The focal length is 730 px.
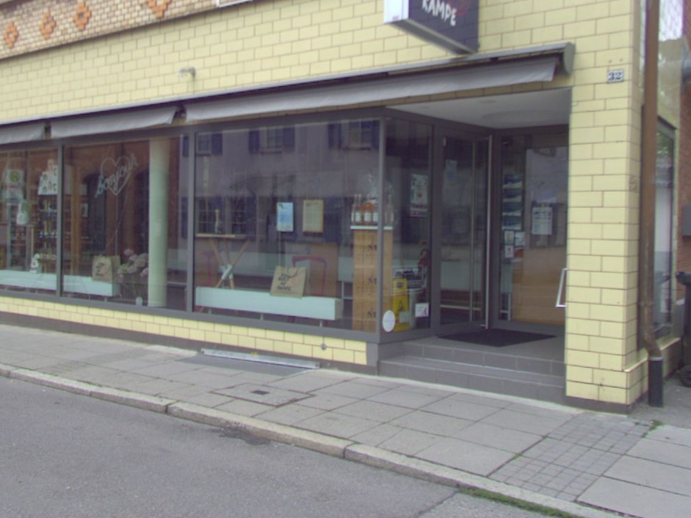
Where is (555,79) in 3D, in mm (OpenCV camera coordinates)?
(1722, -1455, 6336)

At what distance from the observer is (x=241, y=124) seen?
8.03 m

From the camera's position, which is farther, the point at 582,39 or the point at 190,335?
the point at 190,335

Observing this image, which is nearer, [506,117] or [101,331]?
[506,117]

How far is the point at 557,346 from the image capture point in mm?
8566

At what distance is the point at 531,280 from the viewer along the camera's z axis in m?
8.97

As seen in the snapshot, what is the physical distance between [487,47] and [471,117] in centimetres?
150

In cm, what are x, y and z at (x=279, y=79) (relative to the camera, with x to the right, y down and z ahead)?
(-69, -182, 753)

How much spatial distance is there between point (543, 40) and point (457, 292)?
3994 millimetres

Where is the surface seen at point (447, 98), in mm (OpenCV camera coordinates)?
(925, -1452, 6921)

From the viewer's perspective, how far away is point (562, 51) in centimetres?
614

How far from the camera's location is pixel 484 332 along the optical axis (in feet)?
27.3

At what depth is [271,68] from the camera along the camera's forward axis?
7.84m

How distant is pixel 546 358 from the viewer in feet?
29.0

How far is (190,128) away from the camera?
843 centimetres

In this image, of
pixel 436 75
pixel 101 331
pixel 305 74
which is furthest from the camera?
pixel 101 331

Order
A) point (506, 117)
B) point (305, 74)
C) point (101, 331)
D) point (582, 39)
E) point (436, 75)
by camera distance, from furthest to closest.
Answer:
point (101, 331), point (506, 117), point (305, 74), point (436, 75), point (582, 39)

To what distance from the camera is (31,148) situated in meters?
10.6

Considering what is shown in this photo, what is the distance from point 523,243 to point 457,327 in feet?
4.46

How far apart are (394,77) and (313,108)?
1.04 m

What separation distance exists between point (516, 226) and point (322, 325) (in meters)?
2.64

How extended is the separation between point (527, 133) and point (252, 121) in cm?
333

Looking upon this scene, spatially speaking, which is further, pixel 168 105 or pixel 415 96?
pixel 168 105
